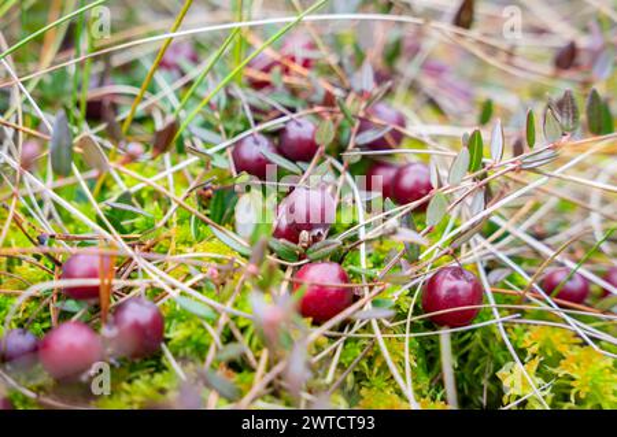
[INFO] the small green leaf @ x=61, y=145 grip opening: 4 mm.
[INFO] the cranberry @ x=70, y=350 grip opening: 11 mm.
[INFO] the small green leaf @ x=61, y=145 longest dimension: 13 mm.
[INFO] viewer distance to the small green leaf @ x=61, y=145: 188 mm.
